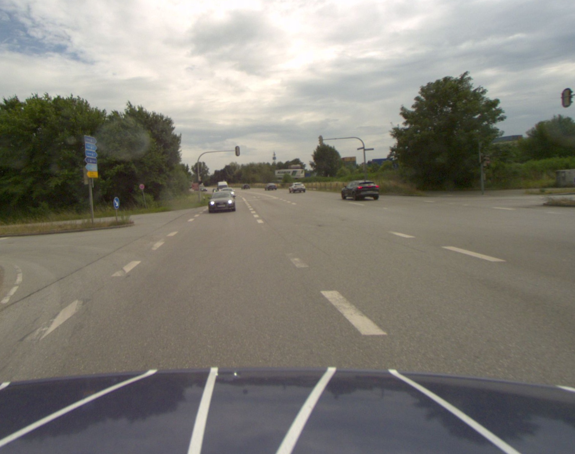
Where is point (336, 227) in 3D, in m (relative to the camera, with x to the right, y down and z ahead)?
(1.56, -0.03, 13.14)

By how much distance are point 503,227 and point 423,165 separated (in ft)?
85.5

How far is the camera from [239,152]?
35.4 m

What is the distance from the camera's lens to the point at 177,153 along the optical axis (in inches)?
1437

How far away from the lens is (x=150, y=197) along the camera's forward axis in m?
29.5

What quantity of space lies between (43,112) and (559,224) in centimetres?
3508

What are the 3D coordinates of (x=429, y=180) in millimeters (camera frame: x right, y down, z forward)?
(13298, -4724, 37580)

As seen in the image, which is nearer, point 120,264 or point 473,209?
point 120,264

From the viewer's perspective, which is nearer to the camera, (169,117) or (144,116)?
(144,116)

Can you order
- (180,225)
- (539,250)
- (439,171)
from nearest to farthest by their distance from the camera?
(539,250) < (180,225) < (439,171)

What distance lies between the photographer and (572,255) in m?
8.18

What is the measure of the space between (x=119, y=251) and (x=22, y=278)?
10.1 feet

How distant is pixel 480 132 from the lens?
31.7 m

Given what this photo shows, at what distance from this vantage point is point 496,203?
20388 millimetres

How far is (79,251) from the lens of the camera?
10.3 metres

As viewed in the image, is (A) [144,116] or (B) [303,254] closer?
(B) [303,254]

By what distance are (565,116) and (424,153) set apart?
5152cm

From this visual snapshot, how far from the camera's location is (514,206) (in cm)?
1881

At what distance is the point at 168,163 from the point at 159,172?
9.53ft

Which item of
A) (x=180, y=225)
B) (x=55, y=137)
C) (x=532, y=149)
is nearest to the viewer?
(x=180, y=225)

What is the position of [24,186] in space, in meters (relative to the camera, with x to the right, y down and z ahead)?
(-21.52, -3.13, 24.43)

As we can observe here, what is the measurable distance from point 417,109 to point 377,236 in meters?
27.5

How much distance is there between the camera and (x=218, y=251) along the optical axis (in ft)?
30.7
